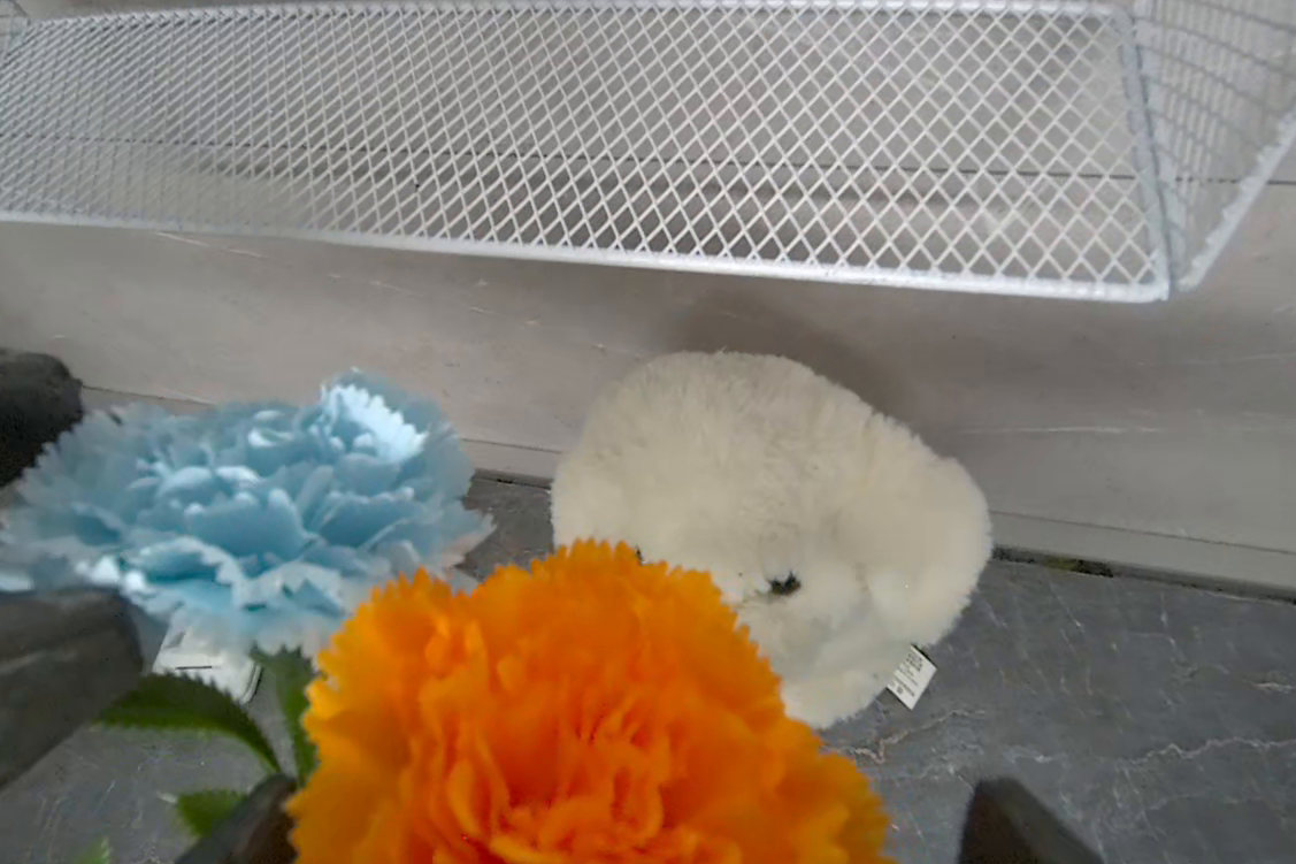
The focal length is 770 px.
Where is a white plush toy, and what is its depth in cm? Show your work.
Position in the image: (731, 466)
Edges: (605, 392), (940, 637)
Size in the image = √((940 − 605)² + (637 − 392)²) = 415 px
True size ≈ 13.9 cm
Depth = focal length × true size / size in the image = 770 × 13.9 / 415 = 25.8 cm
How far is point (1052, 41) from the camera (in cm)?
22.7
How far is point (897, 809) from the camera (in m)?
0.375
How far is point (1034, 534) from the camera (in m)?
0.447
